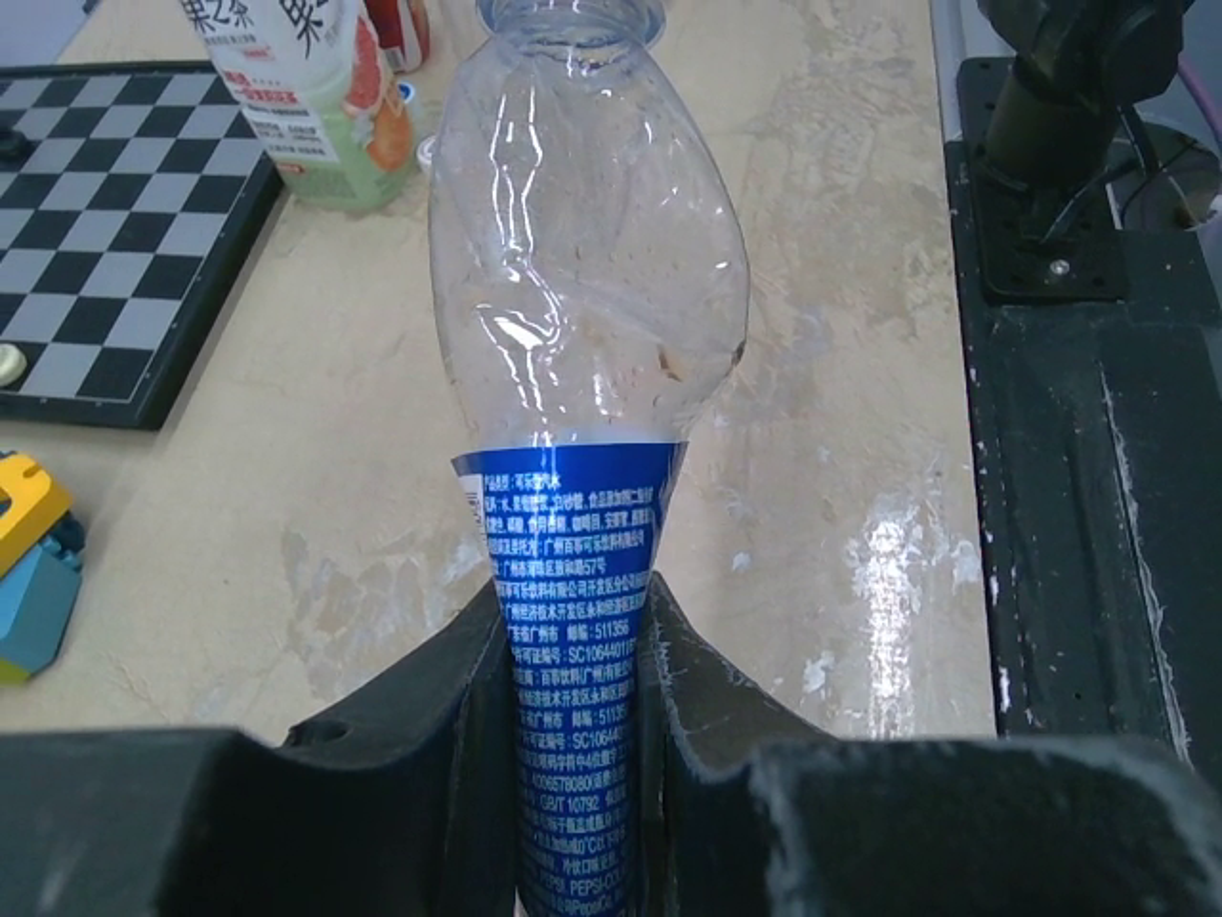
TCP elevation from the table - 186 mm
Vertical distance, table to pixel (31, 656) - 16 mm
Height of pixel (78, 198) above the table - 24 mm
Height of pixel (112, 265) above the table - 23 mm
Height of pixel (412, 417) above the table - 0 mm
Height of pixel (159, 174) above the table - 23 mm
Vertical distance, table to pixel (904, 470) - 0 mm
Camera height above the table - 326 mm
